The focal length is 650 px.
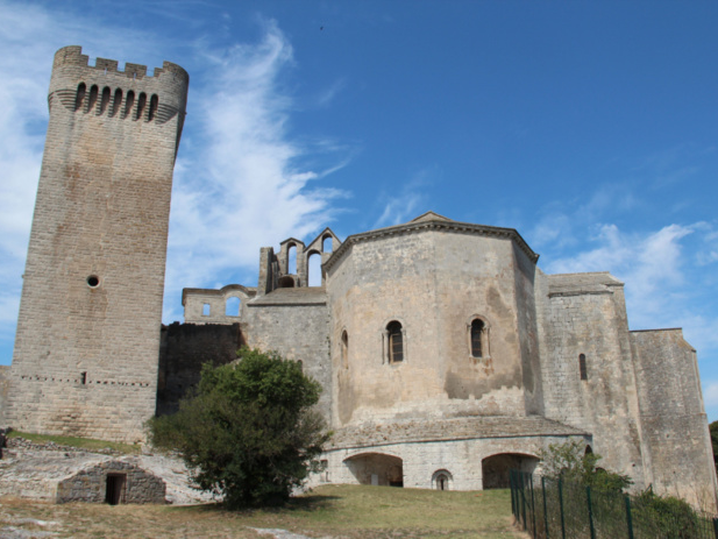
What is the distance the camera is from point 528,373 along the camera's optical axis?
24.0 m

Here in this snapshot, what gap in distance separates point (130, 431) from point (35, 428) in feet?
9.60

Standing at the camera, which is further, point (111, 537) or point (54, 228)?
point (54, 228)

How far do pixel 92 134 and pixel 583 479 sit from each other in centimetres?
2125

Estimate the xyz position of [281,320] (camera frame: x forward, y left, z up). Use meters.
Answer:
(27.28, 3.25, -2.14)

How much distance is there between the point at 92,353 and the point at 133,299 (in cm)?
233

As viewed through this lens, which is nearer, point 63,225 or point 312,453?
point 312,453

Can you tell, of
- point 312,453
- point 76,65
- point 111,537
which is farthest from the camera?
point 76,65

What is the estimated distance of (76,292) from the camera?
23378mm

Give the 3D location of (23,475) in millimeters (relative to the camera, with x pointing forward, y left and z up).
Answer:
(16741, 8513, -5236)

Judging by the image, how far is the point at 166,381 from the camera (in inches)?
1045

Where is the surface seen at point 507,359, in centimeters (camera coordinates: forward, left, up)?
(2327, -533, -321)

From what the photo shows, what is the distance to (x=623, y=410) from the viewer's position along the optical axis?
24862 mm

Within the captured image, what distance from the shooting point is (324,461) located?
757 inches

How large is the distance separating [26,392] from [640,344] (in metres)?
22.7

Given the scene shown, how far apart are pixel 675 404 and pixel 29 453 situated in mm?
22612

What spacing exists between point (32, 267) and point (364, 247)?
11.9 m

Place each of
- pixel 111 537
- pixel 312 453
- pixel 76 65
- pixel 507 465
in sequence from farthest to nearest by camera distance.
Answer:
pixel 76 65
pixel 507 465
pixel 312 453
pixel 111 537

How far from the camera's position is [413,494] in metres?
18.9

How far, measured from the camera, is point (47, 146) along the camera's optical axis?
982 inches

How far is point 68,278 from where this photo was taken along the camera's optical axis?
77.0ft

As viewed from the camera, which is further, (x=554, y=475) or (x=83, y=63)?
(x=83, y=63)

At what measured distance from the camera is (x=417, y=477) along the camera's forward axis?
2035cm
